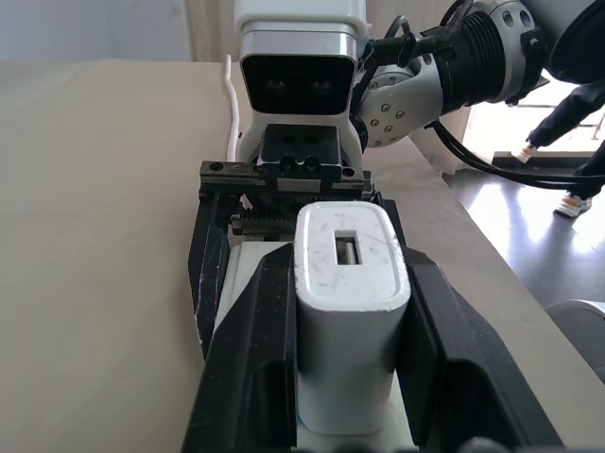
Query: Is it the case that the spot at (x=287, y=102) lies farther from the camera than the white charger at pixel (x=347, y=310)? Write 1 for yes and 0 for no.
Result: 1
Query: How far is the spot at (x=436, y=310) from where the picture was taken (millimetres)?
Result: Around 68 millimetres.
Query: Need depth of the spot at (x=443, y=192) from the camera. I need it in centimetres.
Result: Maybe 26.6 centimetres.
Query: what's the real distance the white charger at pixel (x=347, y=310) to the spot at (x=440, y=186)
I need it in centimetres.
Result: 23.4 centimetres
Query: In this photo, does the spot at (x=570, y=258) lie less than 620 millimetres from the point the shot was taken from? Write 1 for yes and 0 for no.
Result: 0
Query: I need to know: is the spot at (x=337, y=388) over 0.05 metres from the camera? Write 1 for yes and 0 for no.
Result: 1
